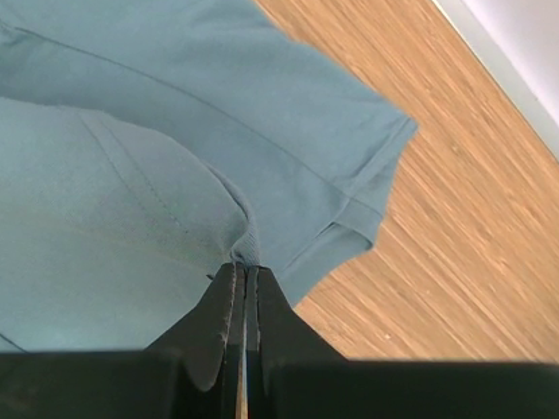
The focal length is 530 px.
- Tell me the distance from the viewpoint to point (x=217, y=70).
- 32.6 cm.
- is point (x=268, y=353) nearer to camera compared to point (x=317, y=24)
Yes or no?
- Yes.
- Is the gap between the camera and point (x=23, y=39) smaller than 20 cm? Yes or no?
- No.
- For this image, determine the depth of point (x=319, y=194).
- 35.1 cm.
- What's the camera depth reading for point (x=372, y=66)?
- 37.8 cm.
